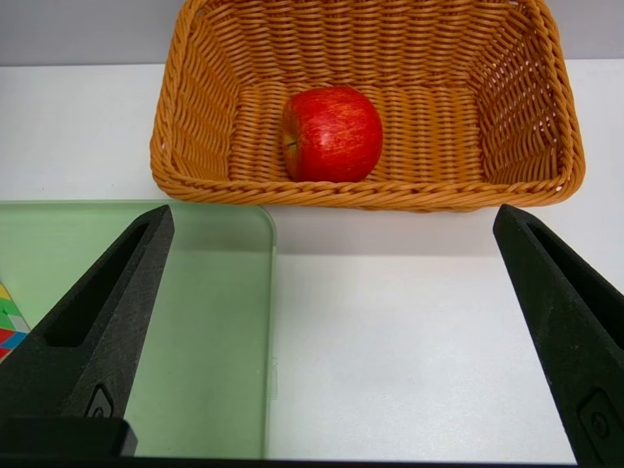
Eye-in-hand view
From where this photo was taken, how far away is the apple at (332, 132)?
It's 29.8 cm away.
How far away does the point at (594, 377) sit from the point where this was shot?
About 7.6 cm from the camera.
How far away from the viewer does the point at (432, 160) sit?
37.5 cm from the camera.
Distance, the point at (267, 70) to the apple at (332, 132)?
Close to 14.5 cm.
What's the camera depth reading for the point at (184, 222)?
It's 36.8 cm away.
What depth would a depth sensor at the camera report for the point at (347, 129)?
30.0 cm.
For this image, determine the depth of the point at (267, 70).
That's 40.1 cm.
